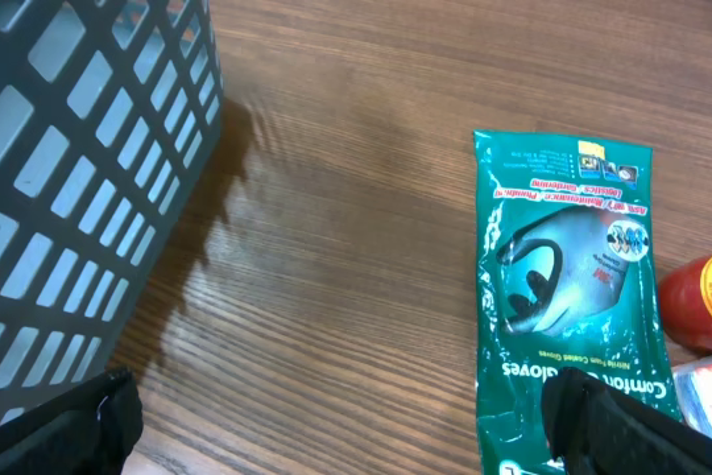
Query: To slide the teal packet @ (564, 268) to the nearest side edge of the photo, which way should it move, left or right?
Result: right
Query: Should a centred tool travel towards or away from the left side of the frame to grab the teal packet @ (564, 268)?
Result: away from
